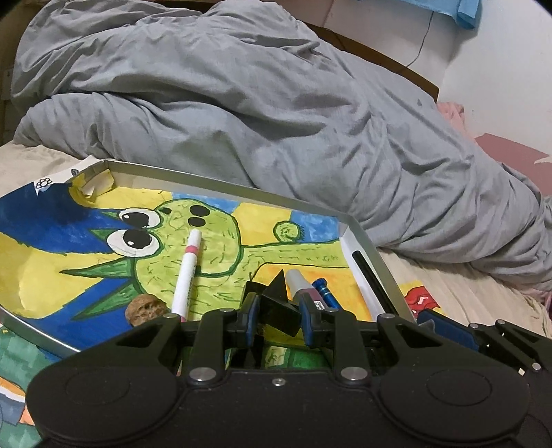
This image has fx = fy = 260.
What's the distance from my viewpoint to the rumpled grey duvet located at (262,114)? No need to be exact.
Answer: around 33 cm
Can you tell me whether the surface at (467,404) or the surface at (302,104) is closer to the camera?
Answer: the surface at (467,404)
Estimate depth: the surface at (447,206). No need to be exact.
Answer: around 33 cm
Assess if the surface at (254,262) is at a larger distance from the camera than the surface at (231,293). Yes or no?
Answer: yes
